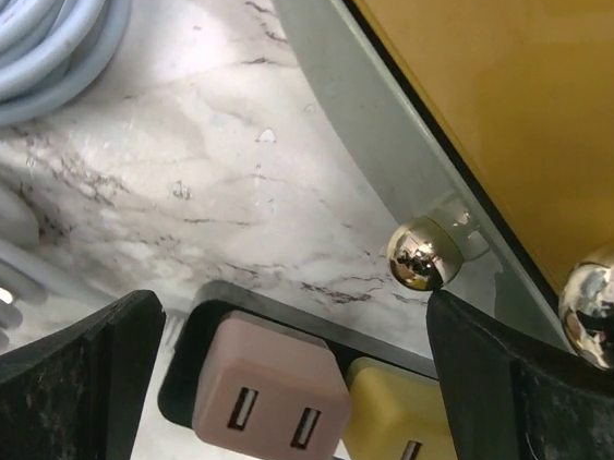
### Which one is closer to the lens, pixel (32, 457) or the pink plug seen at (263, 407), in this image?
pixel (32, 457)

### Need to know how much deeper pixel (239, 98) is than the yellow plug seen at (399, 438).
61 mm

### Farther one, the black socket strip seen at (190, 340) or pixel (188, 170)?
pixel (188, 170)

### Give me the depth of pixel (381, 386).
144 mm

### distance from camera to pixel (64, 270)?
188 mm

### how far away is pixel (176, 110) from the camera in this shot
188 mm

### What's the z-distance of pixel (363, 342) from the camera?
197 mm

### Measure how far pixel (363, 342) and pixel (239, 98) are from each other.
112 mm

